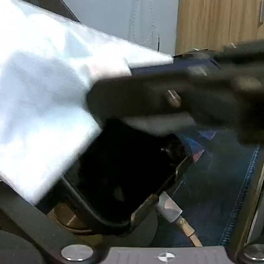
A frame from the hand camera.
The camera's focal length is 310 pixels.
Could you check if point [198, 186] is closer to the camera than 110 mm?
no
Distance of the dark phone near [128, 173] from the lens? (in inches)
5.0 in
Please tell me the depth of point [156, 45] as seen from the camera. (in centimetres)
124.5 cm
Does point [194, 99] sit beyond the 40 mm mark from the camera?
yes
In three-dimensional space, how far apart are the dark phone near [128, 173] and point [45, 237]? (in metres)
0.060 m
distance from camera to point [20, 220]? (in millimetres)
79 mm
